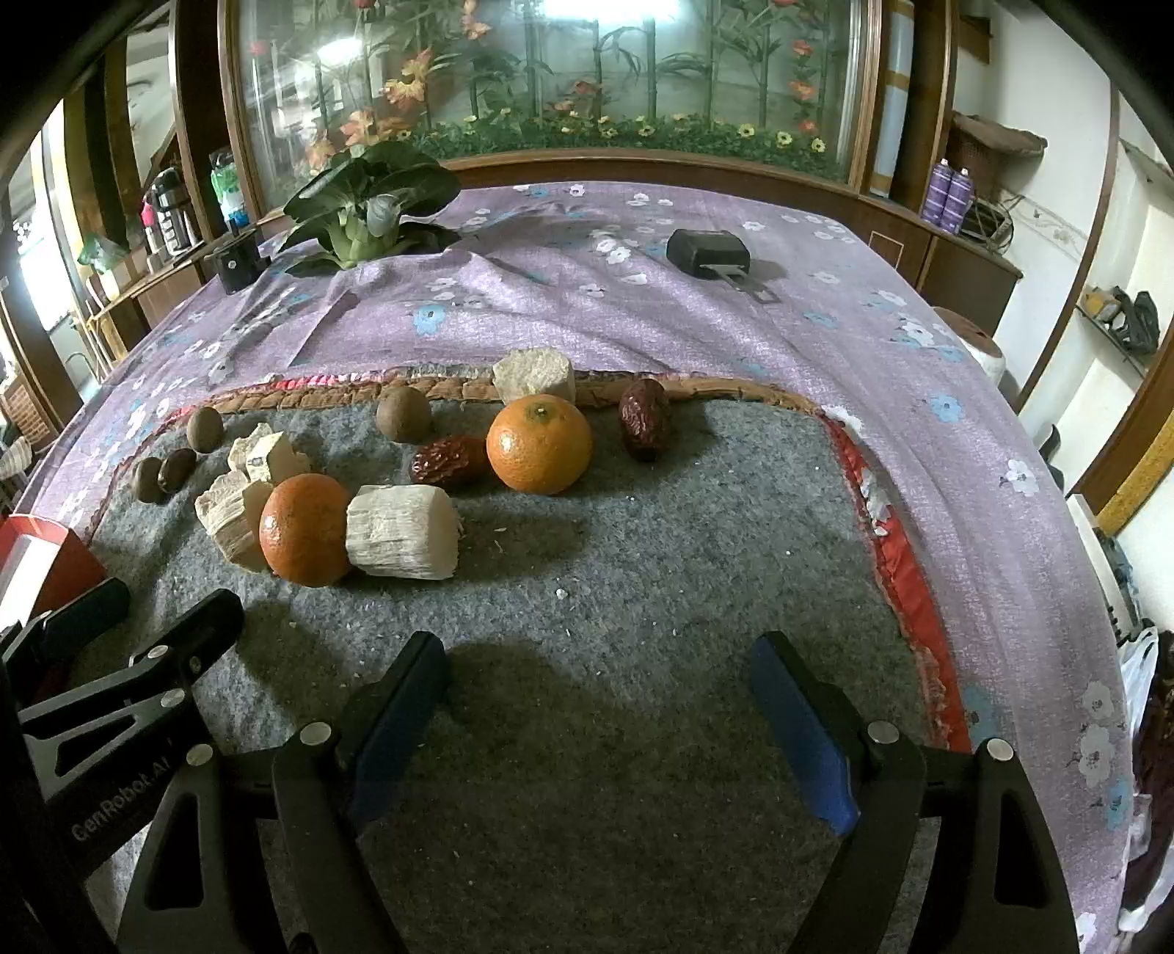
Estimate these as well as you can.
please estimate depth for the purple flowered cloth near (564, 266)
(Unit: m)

0.277

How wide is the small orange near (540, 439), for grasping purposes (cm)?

3.3

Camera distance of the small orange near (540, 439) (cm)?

13.2

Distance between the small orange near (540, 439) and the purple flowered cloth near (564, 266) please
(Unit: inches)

8.3

